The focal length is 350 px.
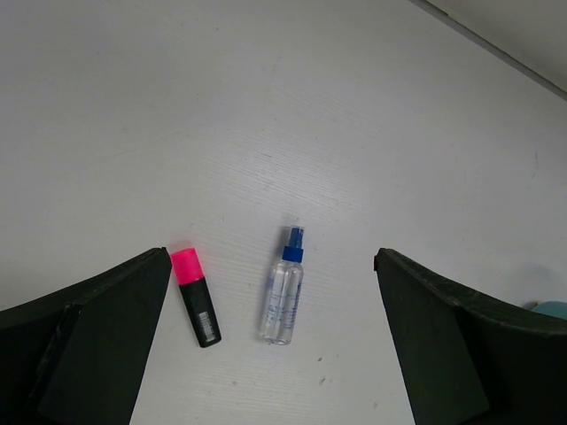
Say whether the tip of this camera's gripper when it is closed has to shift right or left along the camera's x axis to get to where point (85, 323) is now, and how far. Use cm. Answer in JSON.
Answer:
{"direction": "left", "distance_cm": 4.5}

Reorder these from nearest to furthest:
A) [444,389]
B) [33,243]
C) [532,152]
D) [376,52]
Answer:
1. [444,389]
2. [33,243]
3. [376,52]
4. [532,152]

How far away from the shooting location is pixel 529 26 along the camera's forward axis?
1.593 ft

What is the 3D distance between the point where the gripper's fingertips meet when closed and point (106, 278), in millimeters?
66

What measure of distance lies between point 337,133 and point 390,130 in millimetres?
81

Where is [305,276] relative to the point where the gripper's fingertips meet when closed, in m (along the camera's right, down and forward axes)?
(0.029, 0.055, 0.267)

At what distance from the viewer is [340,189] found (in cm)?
43.2

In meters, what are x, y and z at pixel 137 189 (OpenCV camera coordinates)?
(-0.150, -0.029, 0.349)

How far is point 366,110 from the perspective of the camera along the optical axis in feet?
1.461

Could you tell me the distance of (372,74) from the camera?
0.449 meters

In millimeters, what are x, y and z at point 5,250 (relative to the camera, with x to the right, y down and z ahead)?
(-254, 30, 310)

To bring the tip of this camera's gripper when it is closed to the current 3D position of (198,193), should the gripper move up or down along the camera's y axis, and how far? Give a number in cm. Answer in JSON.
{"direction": "up", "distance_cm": 4.2}

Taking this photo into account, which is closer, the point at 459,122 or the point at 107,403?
the point at 107,403

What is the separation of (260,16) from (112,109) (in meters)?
0.197

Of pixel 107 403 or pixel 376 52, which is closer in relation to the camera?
pixel 107 403

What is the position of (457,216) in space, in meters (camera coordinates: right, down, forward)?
(0.249, -0.002, 0.500)

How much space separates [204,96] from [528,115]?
513mm

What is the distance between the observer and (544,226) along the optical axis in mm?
567

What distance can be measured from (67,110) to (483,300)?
374 mm

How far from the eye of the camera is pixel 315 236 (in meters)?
0.420

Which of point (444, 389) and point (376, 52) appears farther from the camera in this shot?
point (376, 52)

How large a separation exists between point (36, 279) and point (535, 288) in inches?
27.00

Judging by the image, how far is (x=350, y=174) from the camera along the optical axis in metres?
0.437

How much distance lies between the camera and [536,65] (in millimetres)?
556

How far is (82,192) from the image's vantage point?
33.2 cm

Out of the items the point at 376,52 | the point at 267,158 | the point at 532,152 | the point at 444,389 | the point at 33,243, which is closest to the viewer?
the point at 444,389

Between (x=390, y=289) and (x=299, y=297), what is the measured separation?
0.950 feet
